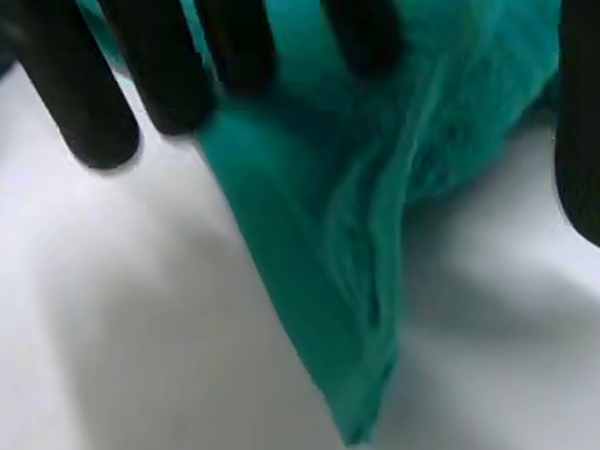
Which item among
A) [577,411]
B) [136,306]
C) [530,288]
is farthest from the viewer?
[136,306]

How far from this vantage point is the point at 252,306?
0.17m

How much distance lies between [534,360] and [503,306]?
0.047ft

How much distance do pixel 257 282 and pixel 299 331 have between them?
26 mm

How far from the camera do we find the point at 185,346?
0.17m

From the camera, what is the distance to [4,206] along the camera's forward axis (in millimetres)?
252

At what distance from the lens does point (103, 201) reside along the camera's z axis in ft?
0.75

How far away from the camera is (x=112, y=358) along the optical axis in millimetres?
171

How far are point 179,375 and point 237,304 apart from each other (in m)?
0.02

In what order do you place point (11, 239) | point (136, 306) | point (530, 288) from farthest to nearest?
1. point (11, 239)
2. point (136, 306)
3. point (530, 288)

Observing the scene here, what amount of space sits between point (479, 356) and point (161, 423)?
6.7 cm

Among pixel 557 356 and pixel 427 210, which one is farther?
pixel 427 210

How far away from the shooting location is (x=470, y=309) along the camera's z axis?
143 millimetres

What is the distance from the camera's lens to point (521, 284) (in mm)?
144

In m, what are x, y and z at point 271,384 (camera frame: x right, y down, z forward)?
(-0.006, 0.033, 0.147)

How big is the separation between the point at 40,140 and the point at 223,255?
13.8 cm

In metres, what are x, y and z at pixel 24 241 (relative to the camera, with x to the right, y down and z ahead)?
(-0.088, 0.005, 0.228)

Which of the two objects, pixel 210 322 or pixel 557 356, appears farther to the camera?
pixel 210 322

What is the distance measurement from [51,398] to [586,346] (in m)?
0.12

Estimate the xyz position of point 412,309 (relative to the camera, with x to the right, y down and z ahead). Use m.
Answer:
(0.024, 0.018, 0.148)

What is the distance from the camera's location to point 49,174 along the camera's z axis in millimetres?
259

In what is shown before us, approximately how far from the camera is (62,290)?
20.0 centimetres
